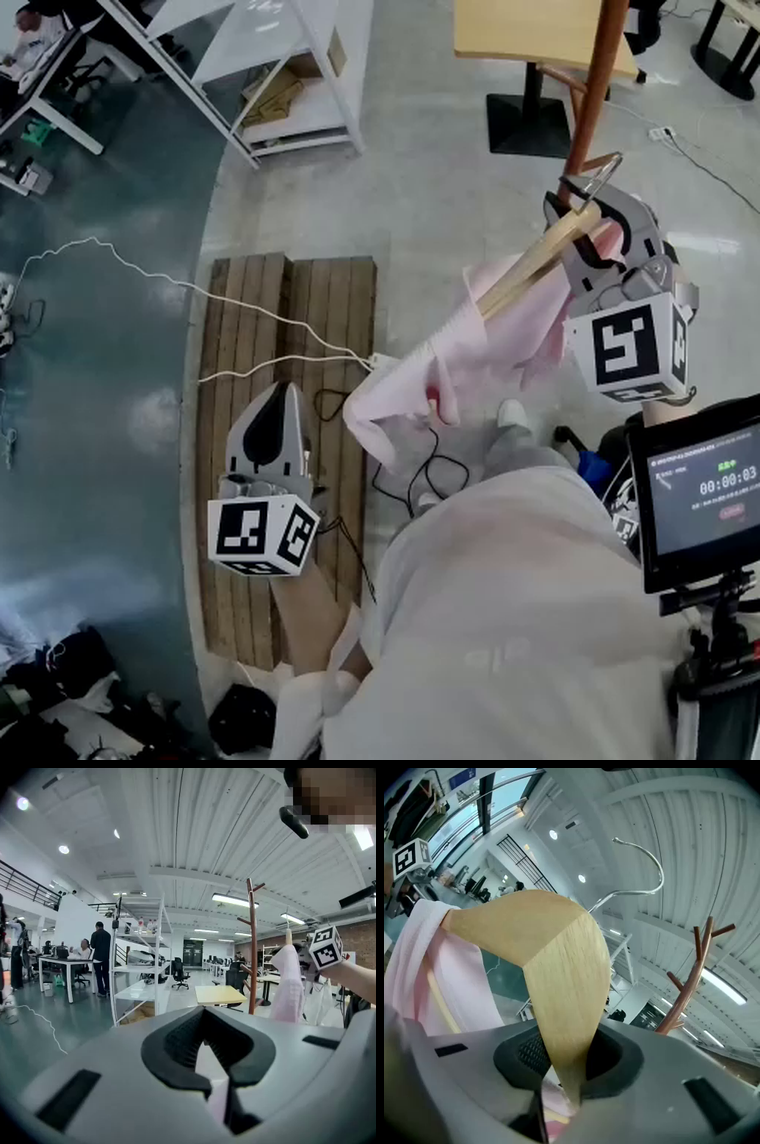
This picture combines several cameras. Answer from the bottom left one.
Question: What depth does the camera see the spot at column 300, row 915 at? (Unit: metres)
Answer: 2.577 metres

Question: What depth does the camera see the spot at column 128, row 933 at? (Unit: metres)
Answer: 1.411 metres

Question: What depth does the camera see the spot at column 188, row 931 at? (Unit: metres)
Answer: 4.899 metres

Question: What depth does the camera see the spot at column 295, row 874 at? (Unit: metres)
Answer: 1.216 metres

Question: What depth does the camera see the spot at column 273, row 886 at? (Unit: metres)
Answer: 1.777 metres

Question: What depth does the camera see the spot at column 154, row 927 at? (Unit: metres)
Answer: 1.354 metres

